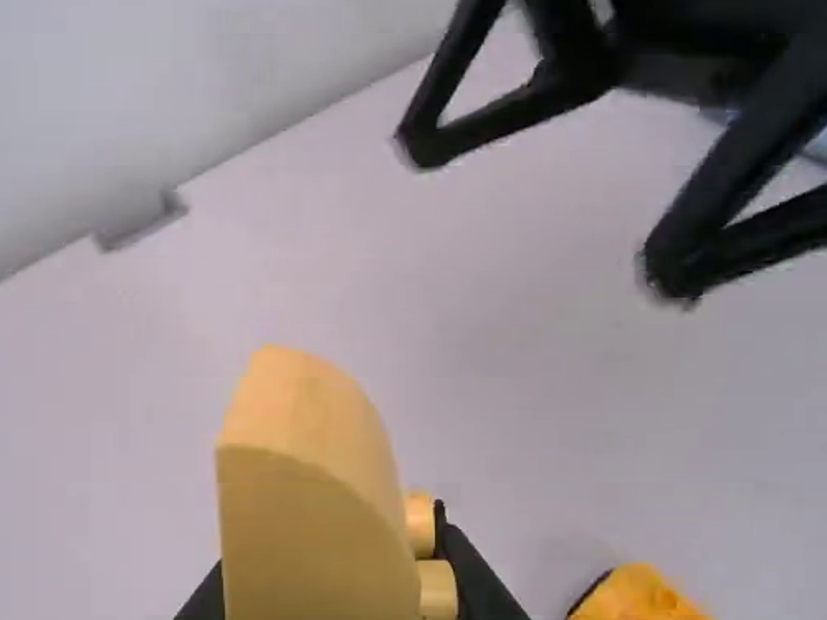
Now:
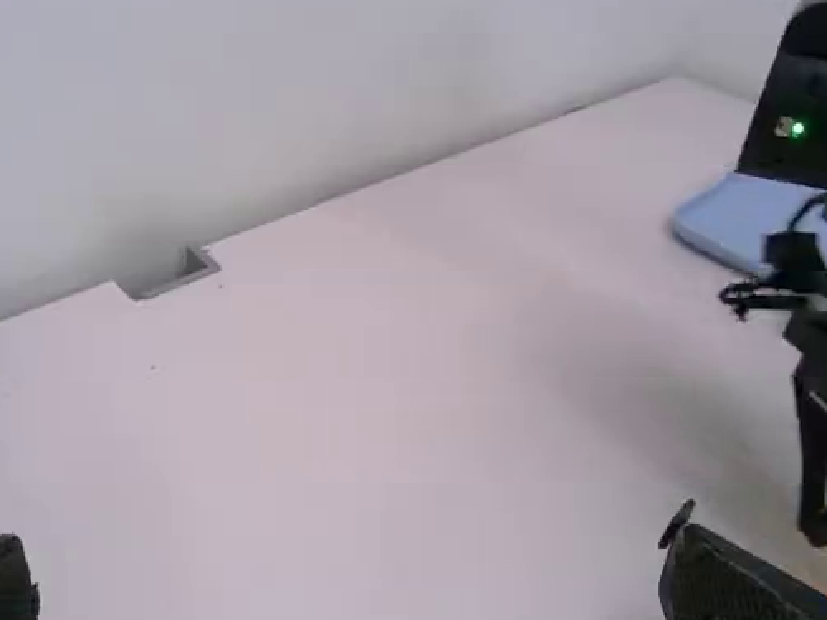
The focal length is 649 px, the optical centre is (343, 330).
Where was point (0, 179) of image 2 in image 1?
out of view
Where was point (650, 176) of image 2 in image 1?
hidden
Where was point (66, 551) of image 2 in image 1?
[28, 499]
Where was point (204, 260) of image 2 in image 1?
[174, 202]
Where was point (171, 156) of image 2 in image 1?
[123, 103]
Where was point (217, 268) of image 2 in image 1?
[184, 210]
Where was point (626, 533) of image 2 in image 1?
[564, 459]
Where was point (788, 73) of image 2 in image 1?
moved
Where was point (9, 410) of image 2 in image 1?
out of view
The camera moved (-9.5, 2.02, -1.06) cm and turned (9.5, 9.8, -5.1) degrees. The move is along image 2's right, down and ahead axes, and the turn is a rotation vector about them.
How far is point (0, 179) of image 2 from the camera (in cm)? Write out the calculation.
Match in image 1: out of view, so can't triangulate
Depth ≈ 36.7 cm
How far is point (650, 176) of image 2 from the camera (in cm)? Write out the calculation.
Match in image 1: hidden, so can't triangulate
Depth ≈ 63.6 cm
